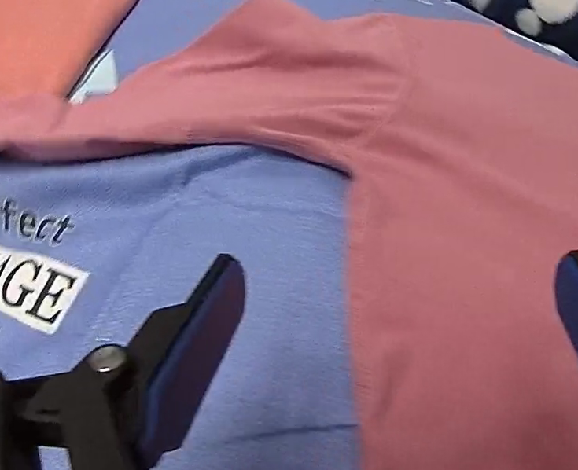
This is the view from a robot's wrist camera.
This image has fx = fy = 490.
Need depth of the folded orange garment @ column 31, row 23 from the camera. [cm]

About 38.2 cm from the camera.

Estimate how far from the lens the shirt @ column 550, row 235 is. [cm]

22.1 cm from the camera.

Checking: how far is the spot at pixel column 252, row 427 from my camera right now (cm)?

It's 16.3 cm away.

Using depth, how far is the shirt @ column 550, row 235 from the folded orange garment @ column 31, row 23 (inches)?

Close to 18.0 in.

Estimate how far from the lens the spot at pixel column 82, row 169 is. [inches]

Approximately 9.5 in.

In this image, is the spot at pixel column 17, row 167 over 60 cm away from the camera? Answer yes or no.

no

